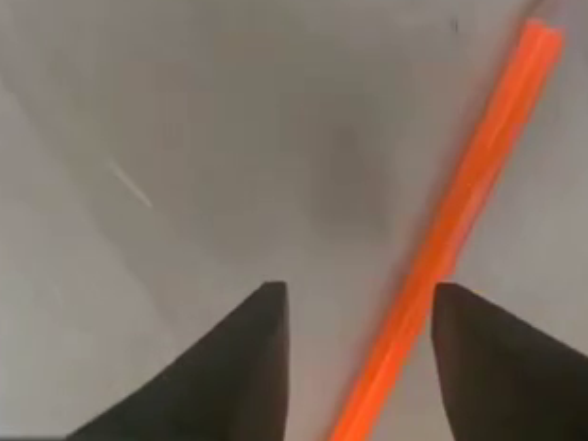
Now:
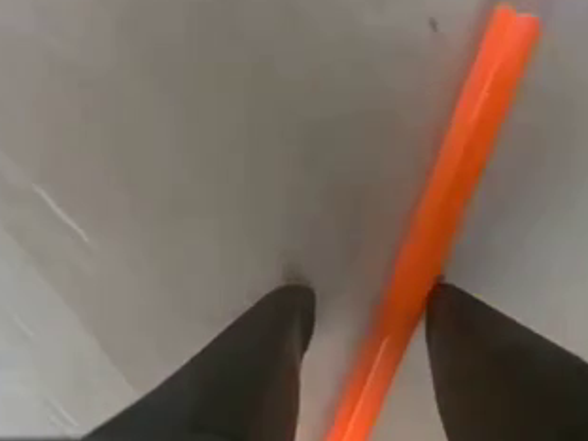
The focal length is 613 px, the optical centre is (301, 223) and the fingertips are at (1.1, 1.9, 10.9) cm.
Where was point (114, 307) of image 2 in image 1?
[166, 267]
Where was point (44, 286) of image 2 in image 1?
[107, 246]
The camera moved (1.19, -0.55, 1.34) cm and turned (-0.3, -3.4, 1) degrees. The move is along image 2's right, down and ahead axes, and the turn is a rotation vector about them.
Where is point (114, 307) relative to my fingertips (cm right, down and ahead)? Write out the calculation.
Match in image 1: (166, 267)
Lens distortion: small
Corrected for the turn = (166, 267) rotated by (0.3, 3.4, -1) degrees = (204, 265)
Parallax in x = 204 - 114 = 90 px
Pixels from centre = 204 - 301 = -97 px
Depth = (focal length * move right - pixels from centre * move ahead) / parallax = (613 * 1.19 - (-97) * 1.34) / 90 = (729.47 - (-129.98)) / 90 = 859.45 / 90 = 9.5 cm
Right of the camera = (x - centre x) * depth / focal length = (114 - 301) * 9.5 / 613 = -2.9 cm
Down from the camera = (y - centre y) * depth / focal length = (307 - 223) * 9.5 / 613 = 1.3 cm
Offset = (right, down, depth) - fingertips = (-2.9, 1.3, 9.5) - (1.1, 1.9, 10.9) = (-4.0, -0.6, -1.4) cm
Between the fingers? maybe
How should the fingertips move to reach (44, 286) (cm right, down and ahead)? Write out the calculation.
Match in image 1: (107, 246)
Lens distortion: small
Corrected for the turn = (107, 246) rotated by (0.3, 3.4, -1) degrees = (147, 245)
Parallax in x = 147 - 44 = 103 px
Pixels from centre = 147 - 301 = -154 px
Depth = (focal length * move right - pixels from centre * move ahead) / parallax = (613 * 1.19 - (-154) * 1.34) / 103 = (729.47 - (-206.36)) / 103 = 935.83 / 103 = 9.1 cm
Right of the camera = (x - centre x) * depth / focal length = (44 - 301) * 9.1 / 613 = -3.8 cm
Down from the camera = (y - centre y) * depth / focal length = (286 - 223) * 9.1 / 613 = 0.9 cm
Offset = (right, down, depth) - fingertips = (-3.8, 0.9, 9.1) - (1.1, 1.9, 10.9) = (-4.9, -1.0, -1.8) cm
Between the fingers? maybe
